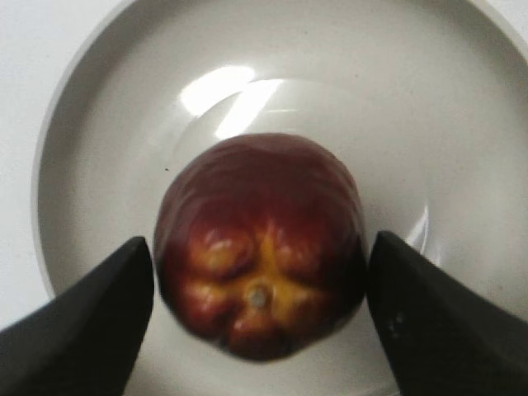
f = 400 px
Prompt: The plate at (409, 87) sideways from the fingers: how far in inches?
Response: 2.4 inches right

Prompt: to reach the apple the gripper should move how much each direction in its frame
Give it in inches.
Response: 0.0 inches left, then 0.8 inches up, then 0.7 inches back

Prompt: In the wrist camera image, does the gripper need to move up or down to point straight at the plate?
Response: up

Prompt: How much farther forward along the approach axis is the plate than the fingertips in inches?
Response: approximately 2.5 inches

